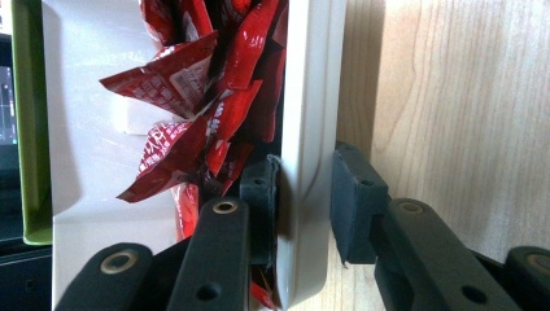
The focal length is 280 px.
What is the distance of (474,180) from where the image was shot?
9.3 cm

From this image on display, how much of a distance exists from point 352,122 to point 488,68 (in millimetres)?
55

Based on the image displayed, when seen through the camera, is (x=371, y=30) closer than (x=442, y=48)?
No

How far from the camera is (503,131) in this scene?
8.6 cm

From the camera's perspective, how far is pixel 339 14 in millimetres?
73

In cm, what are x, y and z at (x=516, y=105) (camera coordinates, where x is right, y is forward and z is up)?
(7.2, 8.3, 1.5)

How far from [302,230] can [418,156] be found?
0.194 ft

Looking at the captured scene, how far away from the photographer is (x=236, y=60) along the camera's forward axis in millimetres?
68

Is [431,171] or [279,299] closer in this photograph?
[279,299]

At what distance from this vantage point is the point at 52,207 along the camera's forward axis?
16.7cm

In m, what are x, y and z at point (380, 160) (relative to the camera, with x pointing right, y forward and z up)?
(0.046, 0.121, -0.002)

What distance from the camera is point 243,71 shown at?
6.8 cm

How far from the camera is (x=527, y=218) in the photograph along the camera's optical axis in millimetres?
83

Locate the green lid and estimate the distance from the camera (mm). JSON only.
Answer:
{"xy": [26, 128], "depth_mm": 153}

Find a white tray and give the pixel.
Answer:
[310, 97]

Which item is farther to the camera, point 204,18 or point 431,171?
point 431,171

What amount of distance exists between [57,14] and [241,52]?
158 millimetres

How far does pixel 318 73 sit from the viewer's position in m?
0.071

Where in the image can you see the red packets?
[201, 122]

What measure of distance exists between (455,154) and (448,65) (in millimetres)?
31
